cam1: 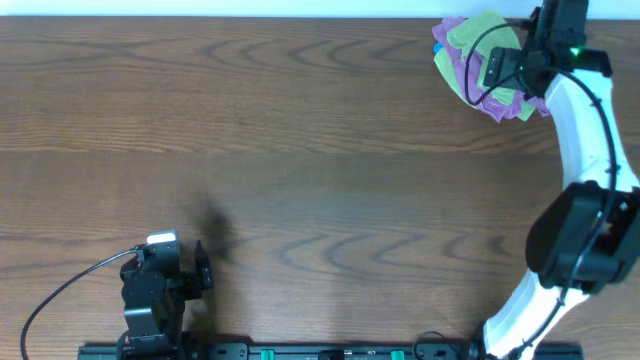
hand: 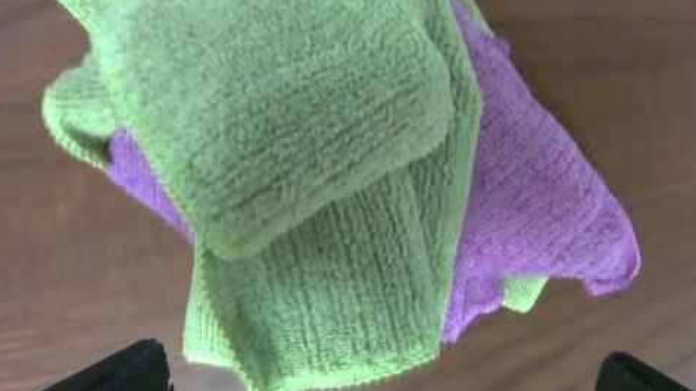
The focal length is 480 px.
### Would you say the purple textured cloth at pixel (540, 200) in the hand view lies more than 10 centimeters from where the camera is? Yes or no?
Yes

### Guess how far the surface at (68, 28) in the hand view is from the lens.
Approx. 27.2 centimeters

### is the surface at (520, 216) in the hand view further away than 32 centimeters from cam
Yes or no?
No

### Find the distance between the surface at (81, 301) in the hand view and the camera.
Approx. 25.1 centimeters

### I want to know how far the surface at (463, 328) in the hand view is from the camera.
Approx. 22.2 centimeters

